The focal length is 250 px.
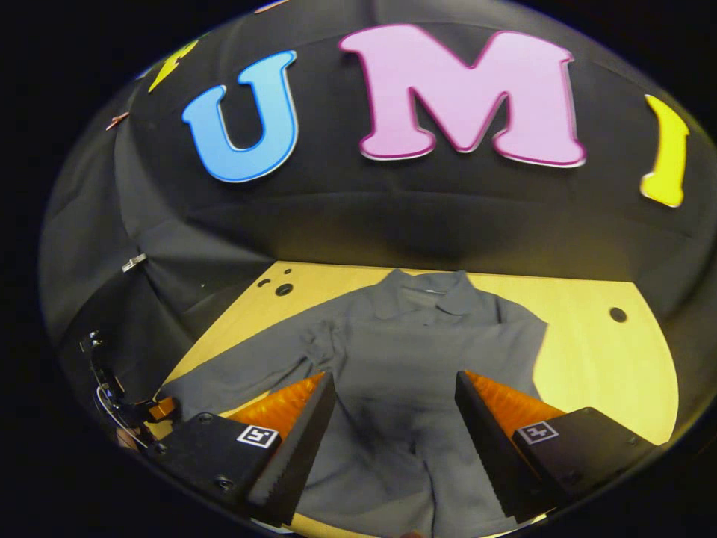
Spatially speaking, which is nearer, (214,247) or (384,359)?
(384,359)

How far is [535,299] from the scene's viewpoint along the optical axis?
0.425 meters

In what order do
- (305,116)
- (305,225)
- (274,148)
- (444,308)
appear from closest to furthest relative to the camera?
(305,116), (274,148), (444,308), (305,225)

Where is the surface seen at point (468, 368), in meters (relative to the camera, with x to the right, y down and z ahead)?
(0.174, 0.182, 0.326)

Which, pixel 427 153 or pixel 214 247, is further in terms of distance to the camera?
pixel 214 247

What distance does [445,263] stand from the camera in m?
0.550

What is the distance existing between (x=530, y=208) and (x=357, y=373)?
456 millimetres

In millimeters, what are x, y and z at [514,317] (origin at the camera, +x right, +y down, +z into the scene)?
(297, 105, 381)

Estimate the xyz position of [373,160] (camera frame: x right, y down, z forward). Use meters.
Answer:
(0.021, -0.213, 0.374)

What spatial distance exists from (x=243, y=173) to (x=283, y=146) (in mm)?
138

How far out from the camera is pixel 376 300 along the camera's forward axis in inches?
21.24

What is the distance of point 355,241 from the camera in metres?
0.582

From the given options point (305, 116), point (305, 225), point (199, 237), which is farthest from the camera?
point (199, 237)

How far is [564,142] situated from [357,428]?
1.943 feet

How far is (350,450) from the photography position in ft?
0.790

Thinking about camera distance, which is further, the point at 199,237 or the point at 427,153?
the point at 199,237

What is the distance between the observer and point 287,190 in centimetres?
48.8

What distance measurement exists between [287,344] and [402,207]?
15.08 inches

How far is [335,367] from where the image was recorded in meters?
0.371

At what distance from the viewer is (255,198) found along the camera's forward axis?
0.534 meters

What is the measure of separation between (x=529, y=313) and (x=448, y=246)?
240 mm

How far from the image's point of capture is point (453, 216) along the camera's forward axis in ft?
1.391

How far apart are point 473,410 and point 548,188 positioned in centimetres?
41.5
